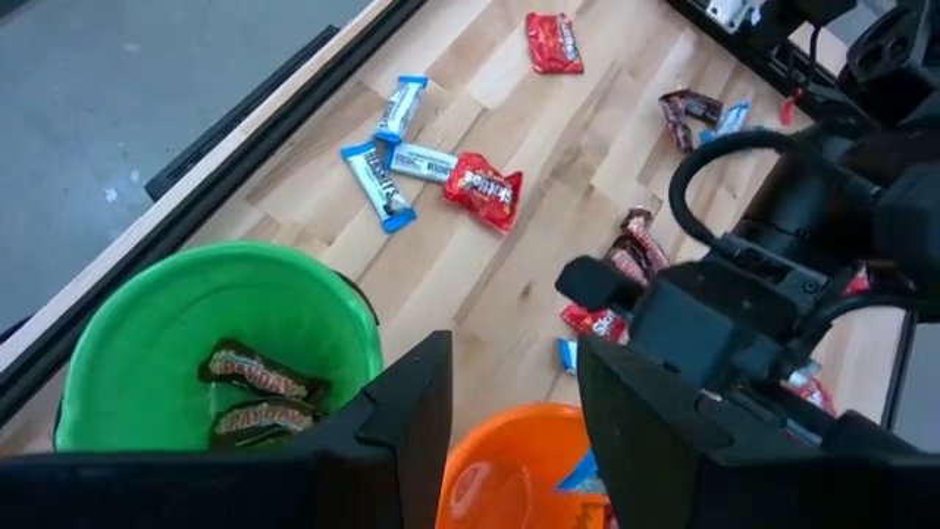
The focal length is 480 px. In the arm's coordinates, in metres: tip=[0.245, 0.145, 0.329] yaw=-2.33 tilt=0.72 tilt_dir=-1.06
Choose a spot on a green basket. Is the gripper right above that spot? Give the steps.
Green basket: at (132, 324)
Going straight down, the gripper lands at: (393, 411)
Error right in the picture ≈ -0.167 m
Error up in the picture ≈ 0.043 m
Picture right, in the arm's axes = (cos(yaw), sin(yaw)) = (cos(-2.33), sin(-2.33)) = (-0.688, -0.725)
Picture up, in the arm's axes = (-sin(yaw), cos(yaw)) = (0.725, -0.688)
Move = error right × picture right + error up × picture up = -0.167 × (-0.688, -0.725) + 0.043 × (0.725, -0.688) = (0.146, 0.091) m
Target = tip + move = (0.245, 0.145) + (0.146, 0.091) = (0.391, 0.236) m
Length of the move = √(0.146² + 0.091²) = 0.172 m
Lined up (within 0.02 m)? 0.172 ≥ 0.02, so no
